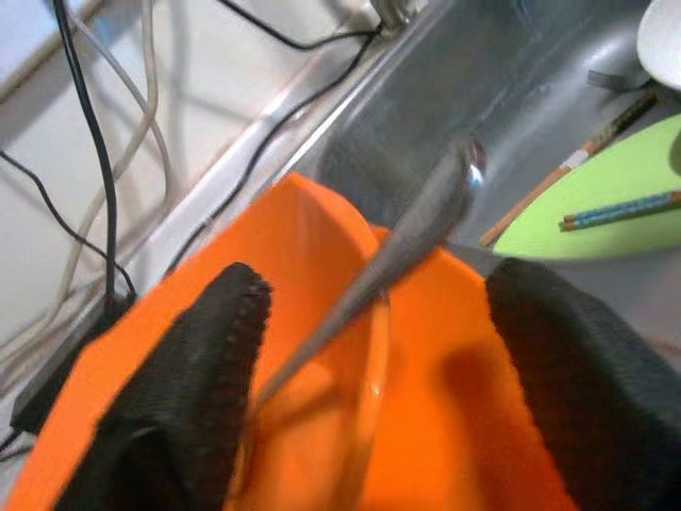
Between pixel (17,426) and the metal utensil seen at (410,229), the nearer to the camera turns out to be the metal utensil seen at (410,229).
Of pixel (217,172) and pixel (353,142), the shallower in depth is pixel (353,142).
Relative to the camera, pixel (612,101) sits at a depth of 0.429 meters.
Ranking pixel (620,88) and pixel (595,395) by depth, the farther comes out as pixel (620,88).
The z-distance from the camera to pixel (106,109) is 0.395 meters.
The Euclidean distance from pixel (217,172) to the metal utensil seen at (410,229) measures 0.402 meters.
